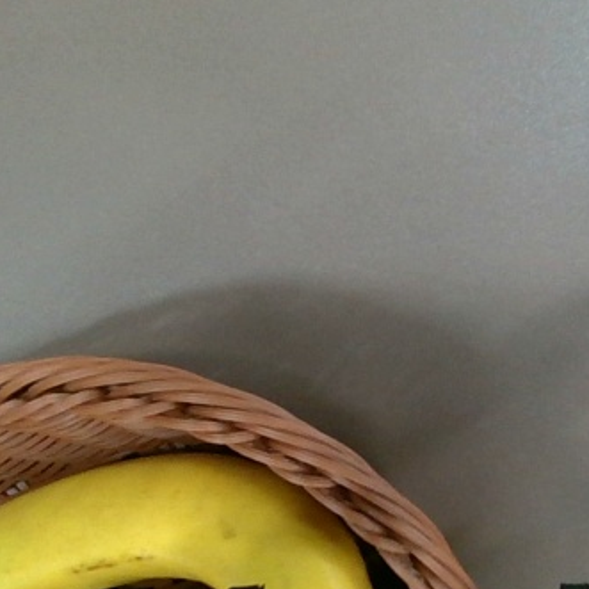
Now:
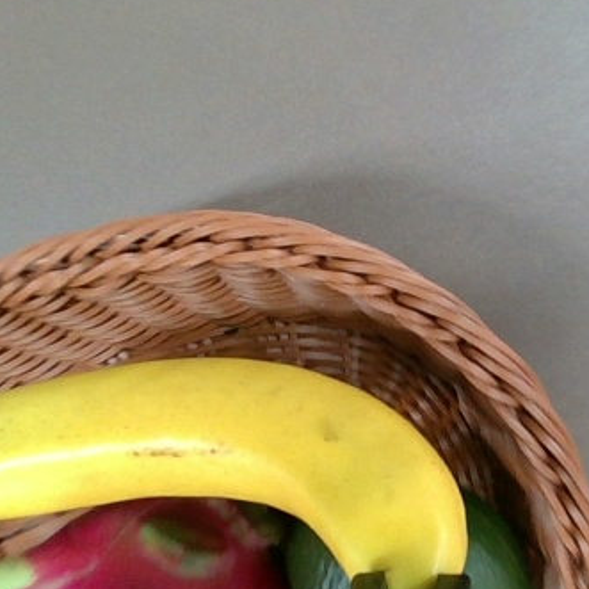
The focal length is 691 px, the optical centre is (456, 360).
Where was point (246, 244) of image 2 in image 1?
[103, 393]
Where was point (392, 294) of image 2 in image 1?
[263, 441]
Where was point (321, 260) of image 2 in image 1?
[184, 407]
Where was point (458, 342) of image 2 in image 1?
[337, 489]
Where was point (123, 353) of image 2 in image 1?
[20, 483]
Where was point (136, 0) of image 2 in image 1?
[7, 115]
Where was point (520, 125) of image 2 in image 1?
[420, 222]
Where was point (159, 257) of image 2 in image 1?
[11, 409]
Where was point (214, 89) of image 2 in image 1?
[96, 202]
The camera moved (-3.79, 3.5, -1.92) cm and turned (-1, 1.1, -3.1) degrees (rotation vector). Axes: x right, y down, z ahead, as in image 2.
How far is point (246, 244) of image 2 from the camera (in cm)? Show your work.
Same point in image 1: (103, 393)
Lens distortion: small
Corrected for the turn = (103, 393) rotated by (1, -1.1, 3.1) degrees = (85, 362)
Disparity in x = 85 - 246 = -161 px
Pixels from centre = 85 - 456 = -371 px
Depth = (focal length * move right - pixels from centre * move ahead) / disparity = (691 * (-3.79) - (-371) * (-1.92)) / (-161) = (-2618.89 - 712.32) / (-161) = -3331.21 / (-161) = 20.7 cm
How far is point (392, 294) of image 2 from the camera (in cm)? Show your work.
Same point in image 1: (263, 441)
Lens distortion: small
Corrected for the turn = (263, 441) rotated by (1, -1.1, 3.1) degrees = (245, 418)
Disparity in x = 245 - 392 = -147 px
Pixels from centre = 245 - 456 = -211 px
Depth = (focal length * move right - pixels from centre * move ahead) / disparity = (691 * (-3.79) - (-211) * (-1.92)) / (-147) = (-2618.89 - 405.12) / (-147) = -3024.01 / (-147) = 20.6 cm
